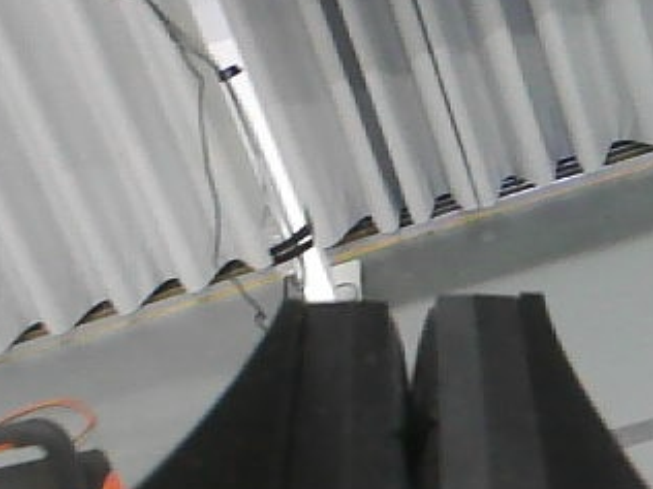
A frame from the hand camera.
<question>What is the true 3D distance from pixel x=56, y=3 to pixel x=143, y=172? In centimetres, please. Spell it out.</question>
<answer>thirty-eight centimetres</answer>
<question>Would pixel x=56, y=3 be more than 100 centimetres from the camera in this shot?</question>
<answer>yes</answer>
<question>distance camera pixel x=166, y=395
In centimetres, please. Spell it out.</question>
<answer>two hundred one centimetres</answer>
